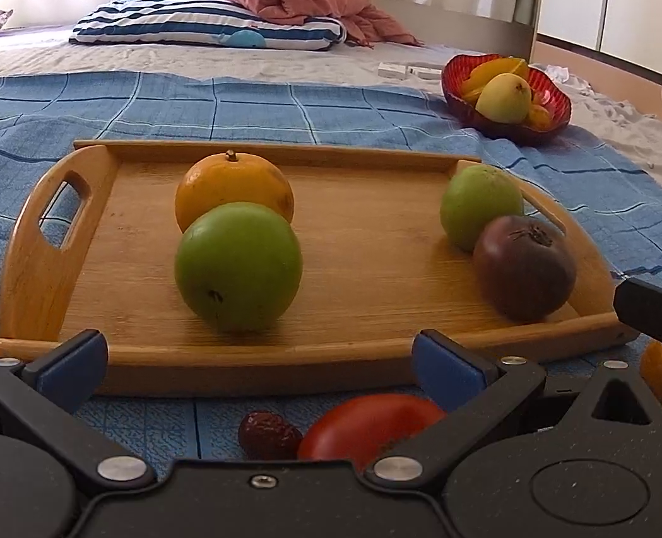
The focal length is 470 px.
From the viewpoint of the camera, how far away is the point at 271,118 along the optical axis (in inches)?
20.22

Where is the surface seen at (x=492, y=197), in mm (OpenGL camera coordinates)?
(105, 44, -289)

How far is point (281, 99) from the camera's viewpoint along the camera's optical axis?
59.4 centimetres

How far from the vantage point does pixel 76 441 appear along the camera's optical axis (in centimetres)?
6.4

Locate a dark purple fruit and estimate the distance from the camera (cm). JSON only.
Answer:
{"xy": [524, 276], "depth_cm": 24.0}

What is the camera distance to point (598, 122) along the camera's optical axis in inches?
32.61

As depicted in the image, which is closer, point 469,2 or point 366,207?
point 366,207

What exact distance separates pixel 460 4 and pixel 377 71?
102.3cm

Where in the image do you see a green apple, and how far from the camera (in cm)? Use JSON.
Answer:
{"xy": [238, 265], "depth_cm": 19.1}

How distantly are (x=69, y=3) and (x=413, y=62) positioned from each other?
1199 mm

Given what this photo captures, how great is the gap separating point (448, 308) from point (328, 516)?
21.7 cm

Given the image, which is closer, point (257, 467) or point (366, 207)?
point (257, 467)

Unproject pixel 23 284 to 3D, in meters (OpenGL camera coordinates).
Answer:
(-0.141, -0.011, -0.185)

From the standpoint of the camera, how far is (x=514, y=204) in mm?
291

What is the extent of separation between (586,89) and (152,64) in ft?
4.165

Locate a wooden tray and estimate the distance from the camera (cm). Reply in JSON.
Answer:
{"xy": [366, 325], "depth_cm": 24.0}

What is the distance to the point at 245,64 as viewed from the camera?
2.776 feet

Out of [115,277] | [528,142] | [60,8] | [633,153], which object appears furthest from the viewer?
[60,8]

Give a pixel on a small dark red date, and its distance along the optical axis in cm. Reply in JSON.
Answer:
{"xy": [268, 436], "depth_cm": 16.0}

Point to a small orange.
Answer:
(659, 369)

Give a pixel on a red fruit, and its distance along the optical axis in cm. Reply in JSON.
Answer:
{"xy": [366, 429], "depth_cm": 14.6}

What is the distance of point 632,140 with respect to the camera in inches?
30.21

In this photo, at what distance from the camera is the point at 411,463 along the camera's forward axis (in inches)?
2.63
